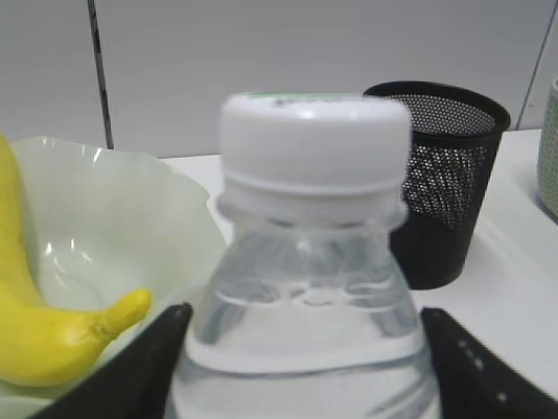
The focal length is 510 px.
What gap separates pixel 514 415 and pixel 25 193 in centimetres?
29.3

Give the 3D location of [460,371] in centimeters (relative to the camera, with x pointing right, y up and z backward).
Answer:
(3.1, -2.8, -8.9)

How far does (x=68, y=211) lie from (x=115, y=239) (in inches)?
1.34

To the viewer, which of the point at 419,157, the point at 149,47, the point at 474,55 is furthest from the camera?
the point at 474,55

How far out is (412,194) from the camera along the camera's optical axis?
27.2 centimetres

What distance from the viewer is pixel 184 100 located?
409 millimetres

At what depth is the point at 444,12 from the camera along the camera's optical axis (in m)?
0.43

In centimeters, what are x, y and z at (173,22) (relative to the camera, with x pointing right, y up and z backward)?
(-7.6, 13.5, -37.5)

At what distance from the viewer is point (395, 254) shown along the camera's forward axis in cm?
29.4

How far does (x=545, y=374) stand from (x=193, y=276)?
17.9cm

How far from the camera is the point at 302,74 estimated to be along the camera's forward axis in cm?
42.3

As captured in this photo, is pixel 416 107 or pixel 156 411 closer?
pixel 156 411

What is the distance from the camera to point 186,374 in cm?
10.2

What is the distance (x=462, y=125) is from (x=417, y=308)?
115 millimetres

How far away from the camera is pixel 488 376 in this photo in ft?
0.28

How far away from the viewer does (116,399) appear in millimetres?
80

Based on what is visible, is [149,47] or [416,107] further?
[149,47]
